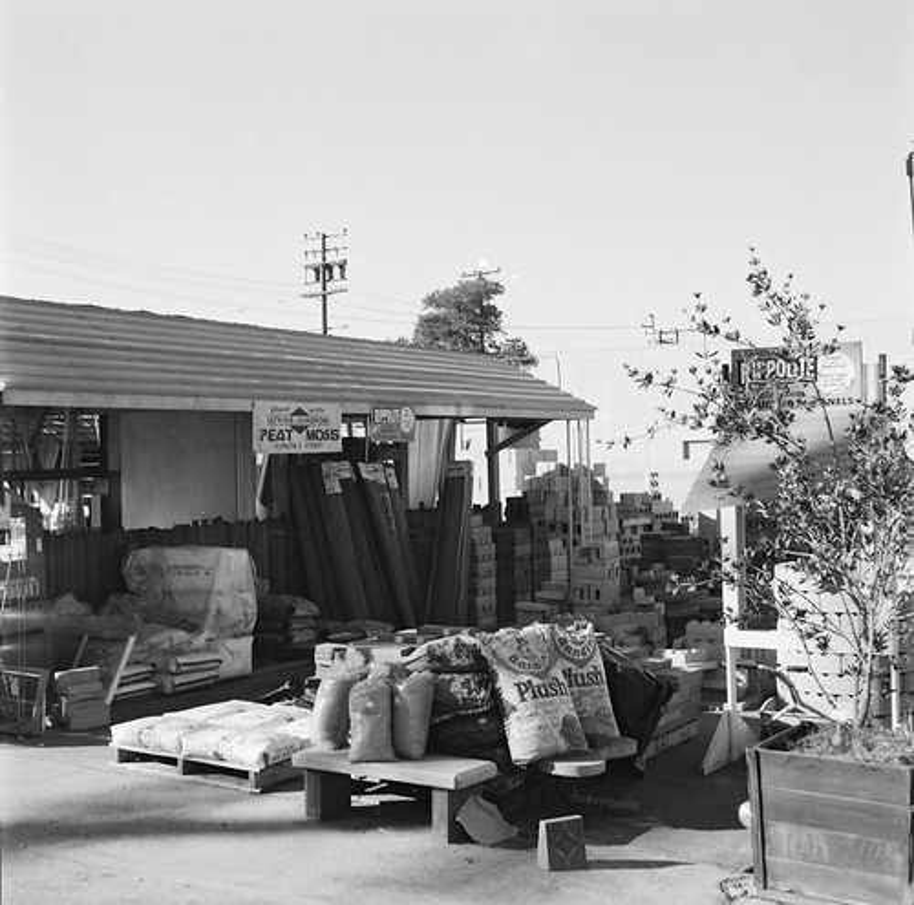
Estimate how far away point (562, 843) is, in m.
6.70
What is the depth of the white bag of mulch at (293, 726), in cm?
882.0
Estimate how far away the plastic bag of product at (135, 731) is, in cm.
904.7
